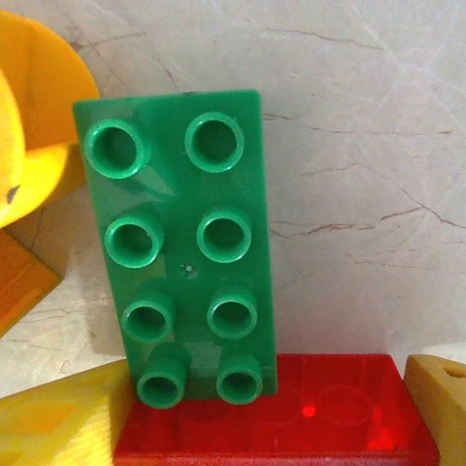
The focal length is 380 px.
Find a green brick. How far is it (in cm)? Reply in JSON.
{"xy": [173, 162], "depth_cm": 6.5}
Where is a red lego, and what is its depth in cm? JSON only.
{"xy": [342, 410], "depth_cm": 8.2}
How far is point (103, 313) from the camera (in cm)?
9.7
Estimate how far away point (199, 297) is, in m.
0.074
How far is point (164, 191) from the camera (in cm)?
6.6
